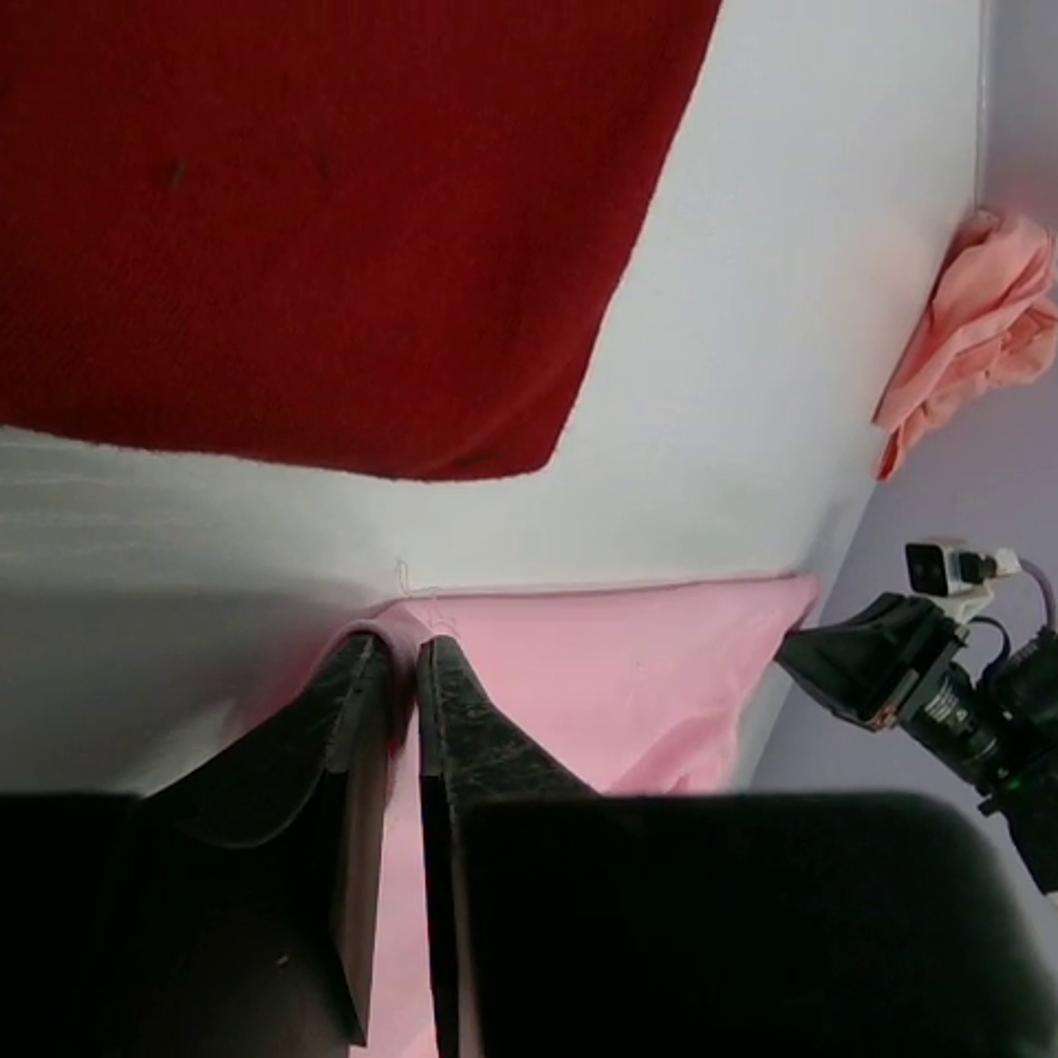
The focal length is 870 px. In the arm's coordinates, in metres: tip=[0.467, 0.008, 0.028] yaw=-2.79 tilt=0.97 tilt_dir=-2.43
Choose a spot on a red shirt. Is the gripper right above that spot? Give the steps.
Red shirt: pixel (217, 221)
Where the gripper would land: (347, 606)
Gap right in the image ≈ -0.041 m
Gap up in the image ≈ 0.080 m
Image right, in the arm's axes = (cos(yaw), sin(yaw)) = (cos(-2.79), sin(-2.79)) = (-0.939, -0.344)
Image up, in the arm's axes = (-sin(yaw), cos(yaw)) = (0.344, -0.939)
Move = gap right · image right + gap up · image up = -0.041 · (-0.939, -0.344) + 0.080 · (0.344, -0.939) = (0.066, -0.061) m
Target = tip + move = (0.467, 0.008) + (0.066, -0.061) = (0.533, -0.053) m
Distance to move = √(0.066² + (-0.061)²) = 0.090 m
Lined up (within 0.02 m)? 0.090 ≥ 0.02, so no
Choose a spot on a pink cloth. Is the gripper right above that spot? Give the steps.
Pink cloth: pixel (633, 686)
Where the gripper would land: (347, 606)
Gap right in the image ≈ 0.156 m
Gap up in the image ≈ -0.141 m
Image right, in the arm's axes = (cos(yaw), sin(yaw)) = (cos(-2.79), sin(-2.79)) = (-0.939, -0.344)
Image up, in the arm's axes = (-sin(yaw), cos(yaw)) = (0.344, -0.939)
Move = gap right · image right + gap up · image up = 0.156 · (-0.939, -0.344) + (-0.141) · (0.344, -0.939) = (-0.195, 0.079) m
Target = tip + move = (0.467, 0.008) + (-0.195, 0.079) = (0.272, 0.087) m
Distance to move = √((-0.195)² + 0.079²) = 0.210 m
Lined up (within 0.02 m)? 0.210 ≥ 0.02, so no
